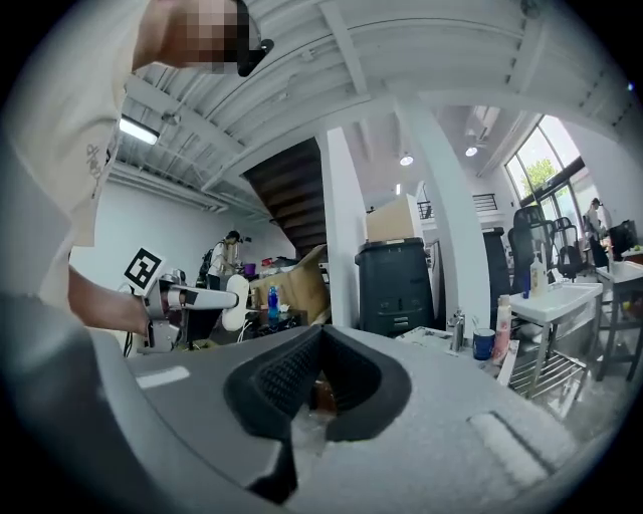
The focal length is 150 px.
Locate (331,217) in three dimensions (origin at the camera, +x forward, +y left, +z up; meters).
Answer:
(1.270, -0.071, 0.294)

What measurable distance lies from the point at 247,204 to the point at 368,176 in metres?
4.944

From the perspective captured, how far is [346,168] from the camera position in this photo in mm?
2142

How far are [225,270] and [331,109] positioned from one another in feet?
8.053

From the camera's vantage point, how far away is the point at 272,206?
8.202 feet

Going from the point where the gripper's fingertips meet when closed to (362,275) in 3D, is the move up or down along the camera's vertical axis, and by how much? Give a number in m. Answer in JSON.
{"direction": "down", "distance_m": 0.134}

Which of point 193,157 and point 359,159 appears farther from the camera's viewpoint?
point 359,159

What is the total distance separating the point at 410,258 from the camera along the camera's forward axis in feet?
3.393

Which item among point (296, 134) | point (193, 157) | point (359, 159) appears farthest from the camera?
point (359, 159)

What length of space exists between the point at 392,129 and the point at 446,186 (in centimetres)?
472.8

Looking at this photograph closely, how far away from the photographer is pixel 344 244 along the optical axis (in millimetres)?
1376

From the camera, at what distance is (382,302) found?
1.046m

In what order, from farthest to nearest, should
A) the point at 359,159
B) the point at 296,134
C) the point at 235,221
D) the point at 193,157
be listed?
the point at 359,159 → the point at 235,221 → the point at 193,157 → the point at 296,134

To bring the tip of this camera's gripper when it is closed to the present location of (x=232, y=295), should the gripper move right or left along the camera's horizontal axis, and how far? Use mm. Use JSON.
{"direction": "left", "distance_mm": 135}

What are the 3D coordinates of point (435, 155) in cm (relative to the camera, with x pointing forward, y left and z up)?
(76.7, -74.1, 63.9)

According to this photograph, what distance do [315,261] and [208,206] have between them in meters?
2.701

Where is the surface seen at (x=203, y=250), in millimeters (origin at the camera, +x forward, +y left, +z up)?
(2562, 2345, 32)

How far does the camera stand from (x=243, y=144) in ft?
5.427

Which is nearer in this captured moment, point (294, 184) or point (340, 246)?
point (340, 246)

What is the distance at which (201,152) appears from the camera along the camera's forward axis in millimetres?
1580

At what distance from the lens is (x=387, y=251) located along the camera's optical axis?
3.559 feet

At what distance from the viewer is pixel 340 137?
7.055ft

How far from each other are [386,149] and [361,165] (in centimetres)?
110.4

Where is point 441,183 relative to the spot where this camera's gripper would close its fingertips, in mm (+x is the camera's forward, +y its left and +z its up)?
(641, -732, 474)

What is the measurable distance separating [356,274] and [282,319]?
3.422 ft

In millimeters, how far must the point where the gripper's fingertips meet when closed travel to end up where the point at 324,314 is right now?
1331
